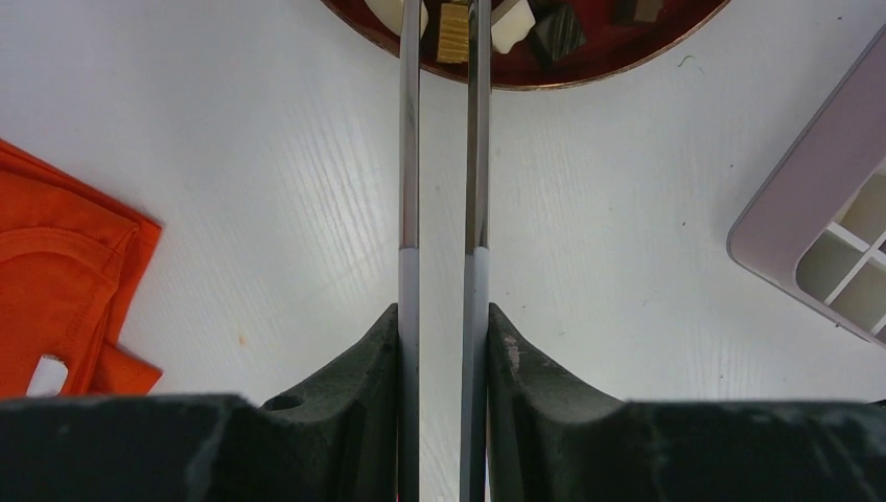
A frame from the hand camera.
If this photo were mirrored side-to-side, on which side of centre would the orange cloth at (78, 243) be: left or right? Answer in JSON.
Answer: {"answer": "right"}
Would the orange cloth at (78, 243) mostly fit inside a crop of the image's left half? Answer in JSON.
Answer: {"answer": "yes"}
